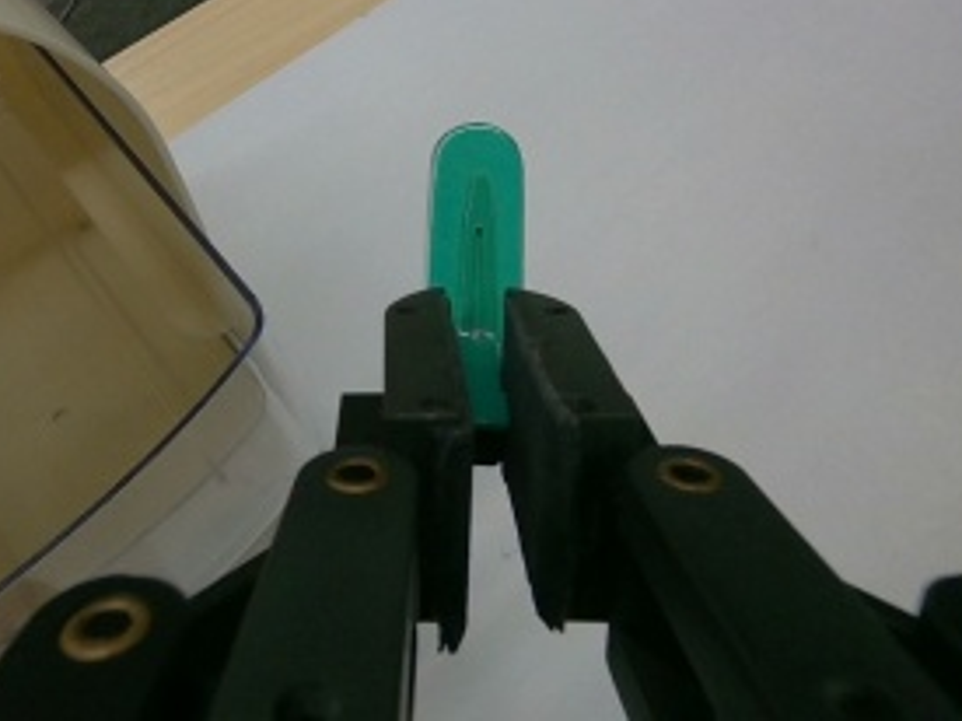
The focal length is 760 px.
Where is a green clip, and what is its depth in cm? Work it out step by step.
Location: (477, 201)
Endpoints: (432, 274), (522, 274)
Size in the image = 522 − 432 = 90 px
Real size ≈ 1.6 cm
Depth = focal length × real size / size in the image = 760 × 1.6 / 90 = 13.5 cm
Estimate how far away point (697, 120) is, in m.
0.35
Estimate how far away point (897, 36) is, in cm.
36.7
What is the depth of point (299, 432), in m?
0.28
